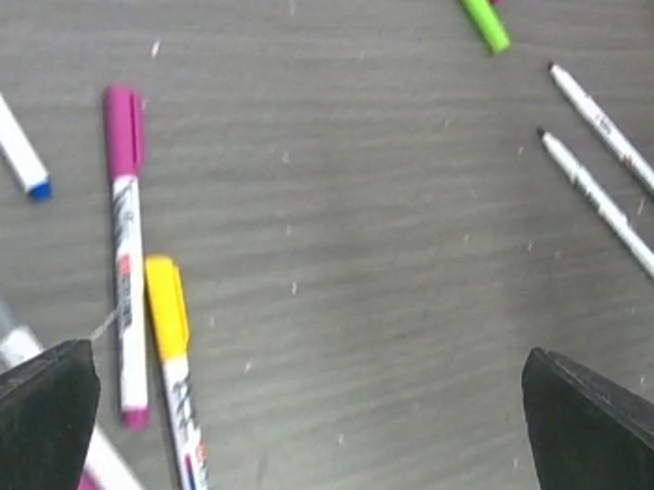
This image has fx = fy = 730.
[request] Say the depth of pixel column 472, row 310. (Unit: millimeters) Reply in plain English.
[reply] Pixel column 472, row 310 lies at roughly 379mm from the camera.
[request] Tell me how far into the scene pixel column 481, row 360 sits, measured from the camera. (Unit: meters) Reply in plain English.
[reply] The distance from the camera to pixel column 481, row 360 is 0.374m.
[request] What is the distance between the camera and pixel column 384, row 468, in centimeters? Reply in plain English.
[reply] Pixel column 384, row 468 is at a depth of 33.0cm.
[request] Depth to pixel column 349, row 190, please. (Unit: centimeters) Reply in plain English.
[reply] Pixel column 349, row 190 lies at roughly 36.1cm from the camera.
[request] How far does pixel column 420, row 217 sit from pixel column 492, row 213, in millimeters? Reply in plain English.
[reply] As the crow flies, pixel column 492, row 213 to pixel column 420, row 217 is 51mm.
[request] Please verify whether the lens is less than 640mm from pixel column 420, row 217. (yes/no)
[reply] yes
